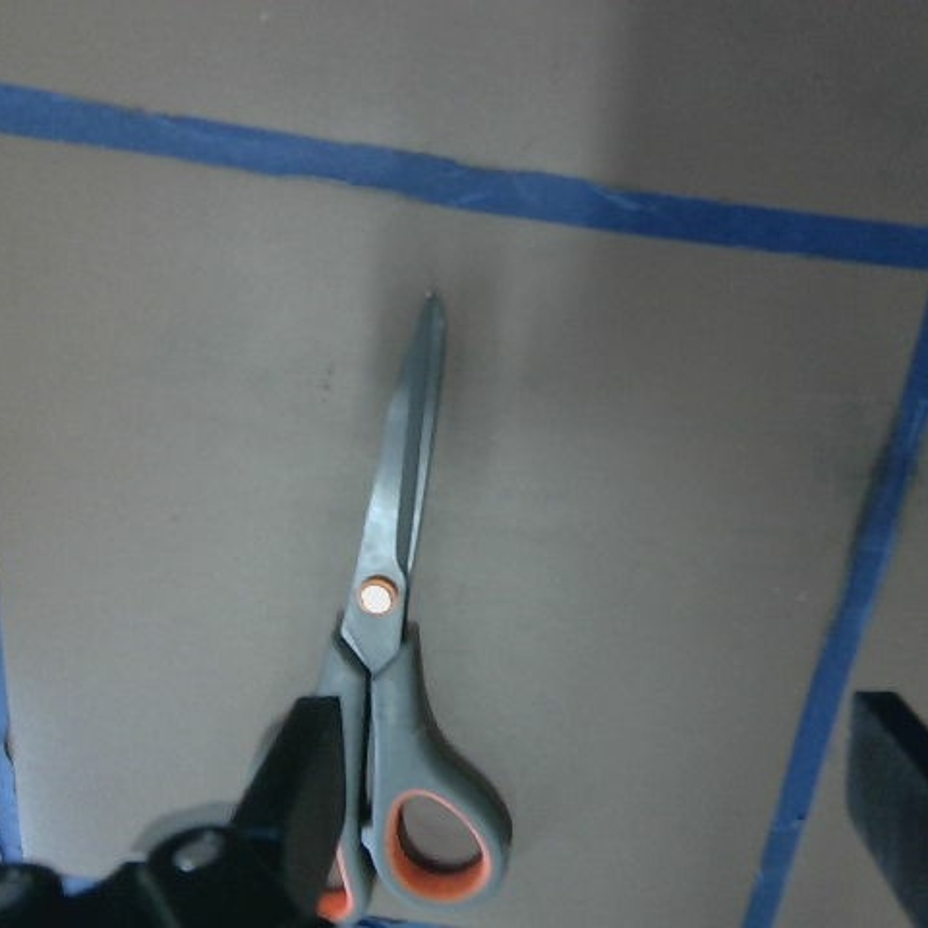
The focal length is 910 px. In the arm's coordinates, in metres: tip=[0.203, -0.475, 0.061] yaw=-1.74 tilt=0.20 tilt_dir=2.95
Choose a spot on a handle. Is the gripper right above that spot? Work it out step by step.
Handle: pixel (414, 762)
Going straight down, the gripper lands at: (582, 481)
Gap right in the image ~ -0.049 m
Gap up in the image ~ -0.085 m
Image right, in the arm's axes = (cos(yaw), sin(yaw)) = (cos(-1.74), sin(-1.74)) = (-0.168, -0.986)
Image up, in the arm's axes = (-sin(yaw), cos(yaw)) = (0.986, -0.168)
Move = gap right * image right + gap up * image up = -0.049 * (-0.168, -0.986) + (-0.085) * (0.986, -0.168) = (-0.076, 0.063) m
Goal = tip + move = (0.203, -0.475) + (-0.076, 0.063) = (0.127, -0.412) m
Length of the move = sqrt((-0.076)**2 + 0.063**2) = 0.099 m
Lined up (within 0.02 m)? 0.099 >= 0.02, so no
